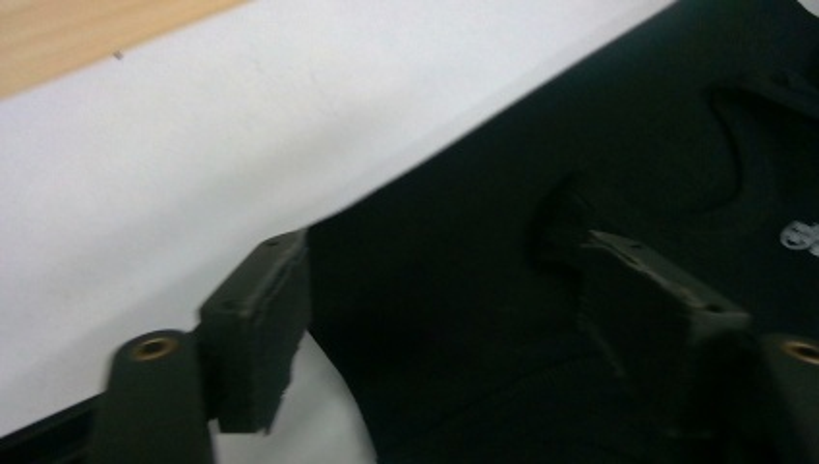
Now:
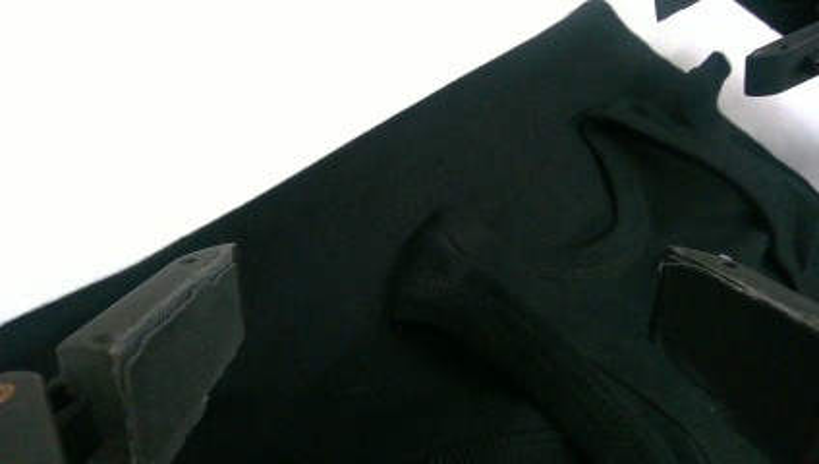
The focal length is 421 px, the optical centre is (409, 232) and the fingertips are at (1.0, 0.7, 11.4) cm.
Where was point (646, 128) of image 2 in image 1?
[782, 99]
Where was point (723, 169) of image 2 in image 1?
out of view
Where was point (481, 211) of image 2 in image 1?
[609, 176]
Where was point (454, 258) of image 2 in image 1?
[587, 214]
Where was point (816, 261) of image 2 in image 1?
out of view
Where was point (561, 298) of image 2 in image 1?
[680, 254]
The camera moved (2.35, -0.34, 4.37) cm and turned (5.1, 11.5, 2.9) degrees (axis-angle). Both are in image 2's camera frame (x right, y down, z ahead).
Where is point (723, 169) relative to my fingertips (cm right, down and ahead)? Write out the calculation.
In image 1: out of view, so can't triangulate
Estimated depth: about 21.5 cm
Right of the camera: about 16.2 cm
Down from the camera: about -3.3 cm
From the fingertips = (right, down, depth) - fingertips = (16.2, -3.3, 21.5) - (1.0, 0.7, 11.4) = (15.2, -4.0, 10.1) cm
Between the fingers? no
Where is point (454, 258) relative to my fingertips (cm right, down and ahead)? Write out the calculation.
In image 1: (587, 214)
Lens distortion: small
Without the rotation = (587, 214) rotated by (-5.1, -11.5, -2.9) degrees = (494, 245)
Parallax in x = 494 - 454 = 40 px
Pixels from centre = 494 - 409 = 85 px
Depth = (focal length * move right - pixels from centre * move ahead) / parallax = (421 * 2.35 - 85 * 4.37) / 40 = (989.35 - 371.45) / 40 = 617.9 / 40 = 15.4 cm
Right of the camera = (x - centre x) * depth / focal length = (454 - 409) * 15.4 / 421 = 1.6 cm
Down from the camera = (y - centre y) * depth / focal length = (258 - 232) * 15.4 / 421 = 1.0 cm
From the fingertips = (right, down, depth) - fingertips = (1.6, 1.0, 15.4) - (1.0, 0.7, 11.4) = (0.6, 0.3, 4.0) cm
Between the fingers? no
